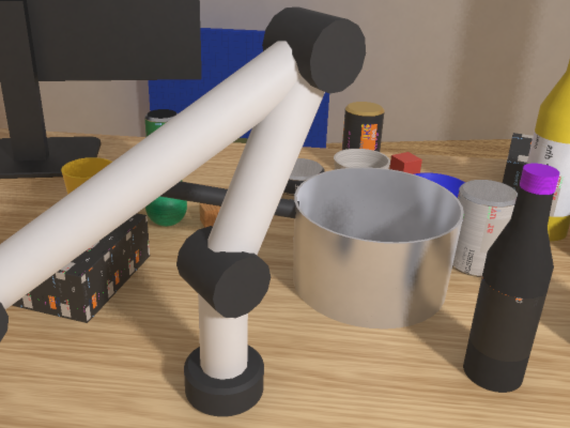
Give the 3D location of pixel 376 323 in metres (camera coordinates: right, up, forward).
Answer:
(0.105, -0.125, 0.709)

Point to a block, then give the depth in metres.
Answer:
[405, 163], 1.051 metres

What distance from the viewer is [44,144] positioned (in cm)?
106.5

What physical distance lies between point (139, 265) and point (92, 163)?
18.3 centimetres

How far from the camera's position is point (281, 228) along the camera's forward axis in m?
0.911

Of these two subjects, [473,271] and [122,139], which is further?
[122,139]

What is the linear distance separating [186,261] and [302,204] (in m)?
0.274

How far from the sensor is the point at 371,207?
85.5 centimetres

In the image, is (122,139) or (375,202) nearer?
(375,202)

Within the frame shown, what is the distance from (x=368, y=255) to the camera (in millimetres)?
666

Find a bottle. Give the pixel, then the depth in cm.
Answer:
(569, 127), 82.7 cm

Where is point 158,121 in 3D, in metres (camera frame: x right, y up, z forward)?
(-0.189, 0.139, 0.920)

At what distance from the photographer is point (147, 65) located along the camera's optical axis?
3.456 feet

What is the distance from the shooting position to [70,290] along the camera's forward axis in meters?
0.684

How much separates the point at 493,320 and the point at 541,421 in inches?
4.15

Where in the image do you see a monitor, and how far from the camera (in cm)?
[58,32], 100.6 cm

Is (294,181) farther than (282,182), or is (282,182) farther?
(294,181)

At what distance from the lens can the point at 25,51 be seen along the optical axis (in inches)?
38.88

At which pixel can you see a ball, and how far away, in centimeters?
(166,211), 86.8 centimeters

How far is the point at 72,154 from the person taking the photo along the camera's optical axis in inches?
43.45

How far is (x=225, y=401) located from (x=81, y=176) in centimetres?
45.2
